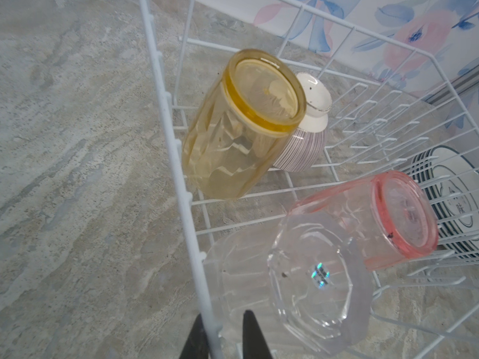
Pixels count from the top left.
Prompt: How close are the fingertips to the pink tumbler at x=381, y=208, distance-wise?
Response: 5.2 in

